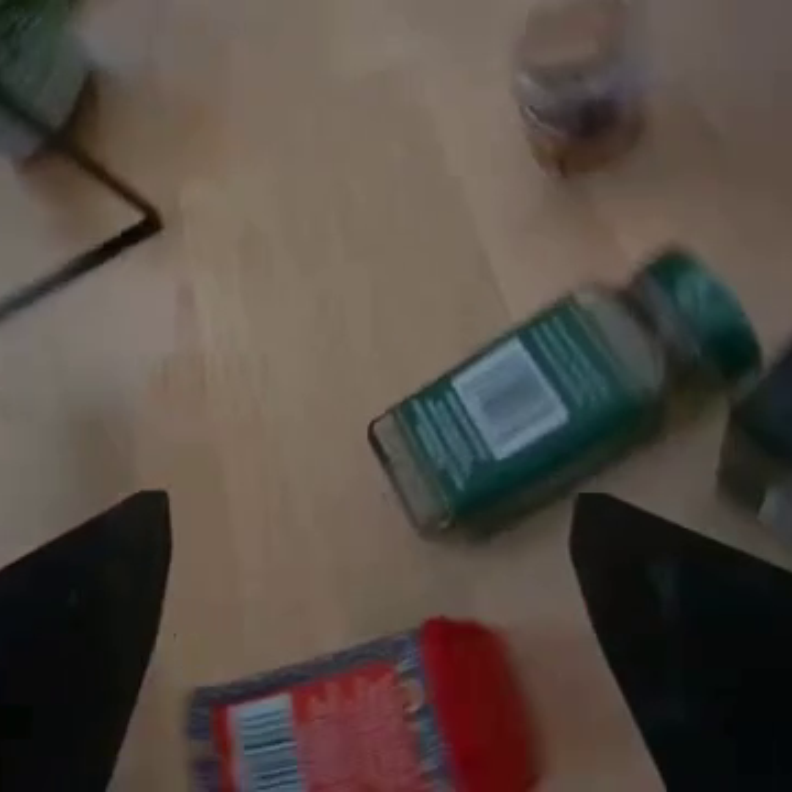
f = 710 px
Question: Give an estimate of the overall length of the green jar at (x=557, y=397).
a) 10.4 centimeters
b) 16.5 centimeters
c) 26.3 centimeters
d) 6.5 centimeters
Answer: a) 10.4 centimeters

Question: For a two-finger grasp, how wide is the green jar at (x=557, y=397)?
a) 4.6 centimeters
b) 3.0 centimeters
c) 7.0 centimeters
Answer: a) 4.6 centimeters

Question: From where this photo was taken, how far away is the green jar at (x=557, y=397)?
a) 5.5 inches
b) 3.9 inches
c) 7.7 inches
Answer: c) 7.7 inches

